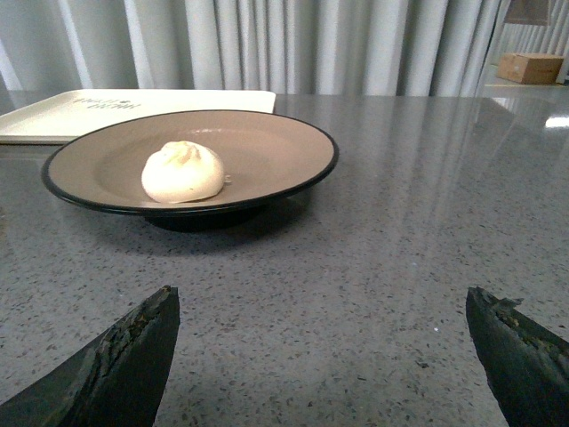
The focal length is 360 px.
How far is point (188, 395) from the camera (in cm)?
15.3
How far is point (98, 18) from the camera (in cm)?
66.8
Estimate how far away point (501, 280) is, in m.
0.22
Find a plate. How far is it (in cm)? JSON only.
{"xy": [267, 147], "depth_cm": 33.5}
